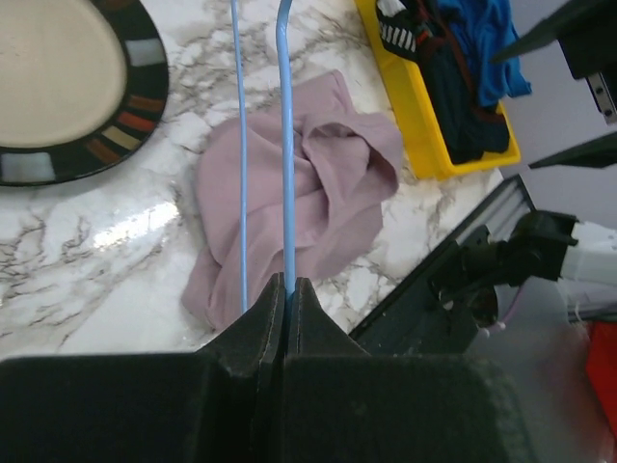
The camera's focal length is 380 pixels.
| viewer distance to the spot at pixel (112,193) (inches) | 11.7 |
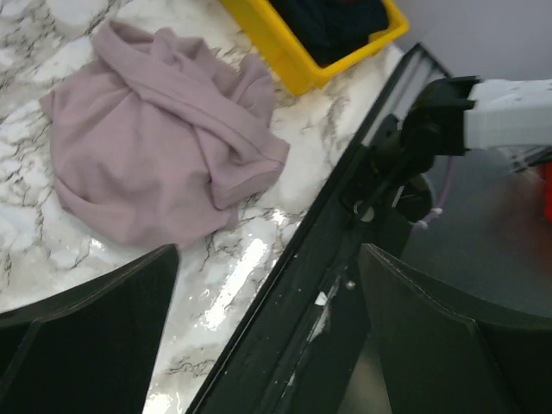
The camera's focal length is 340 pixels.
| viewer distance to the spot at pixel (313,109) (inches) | 18.5 |
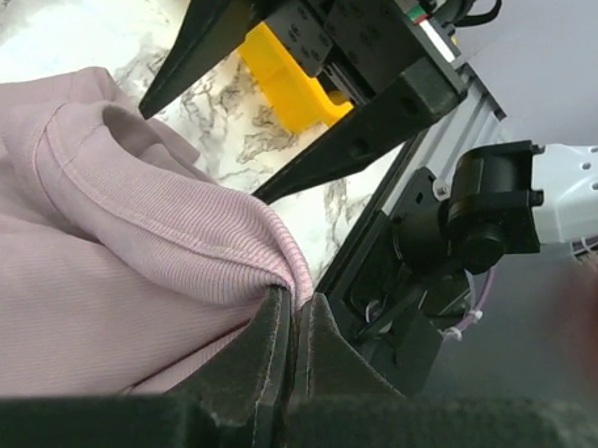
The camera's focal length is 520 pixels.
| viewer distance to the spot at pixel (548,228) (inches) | 14.2 |
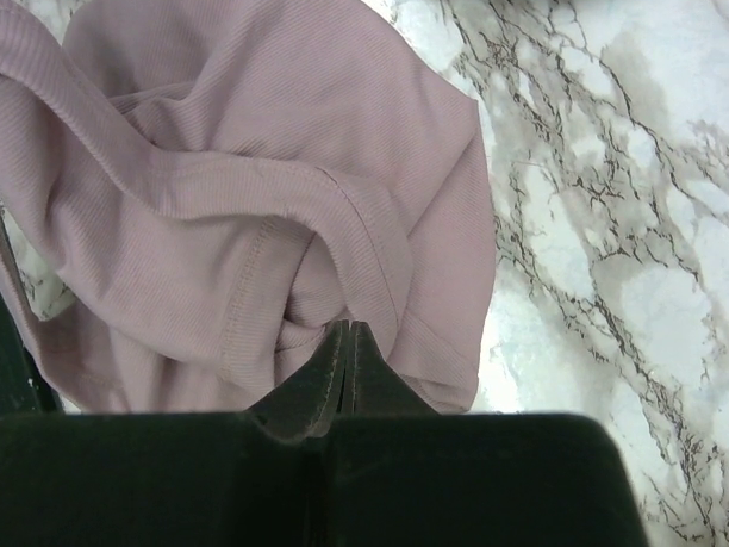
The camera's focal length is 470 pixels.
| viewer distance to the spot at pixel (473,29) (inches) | 9.5 |
